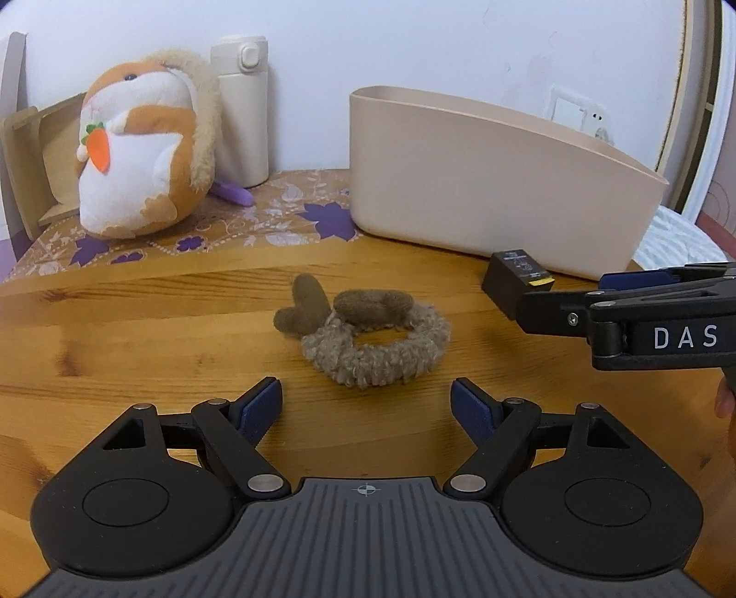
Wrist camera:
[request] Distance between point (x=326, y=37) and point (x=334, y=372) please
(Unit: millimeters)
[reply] roughly 385 mm
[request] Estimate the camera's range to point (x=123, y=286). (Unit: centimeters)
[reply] roughly 21.8 cm
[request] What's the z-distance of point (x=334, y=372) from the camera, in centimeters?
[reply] roughly 16.8 cm
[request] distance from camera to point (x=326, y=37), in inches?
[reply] roughly 12.7 in
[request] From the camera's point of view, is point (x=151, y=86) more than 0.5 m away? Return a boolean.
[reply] false
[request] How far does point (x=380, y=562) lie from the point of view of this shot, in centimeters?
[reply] roughly 4.2 cm
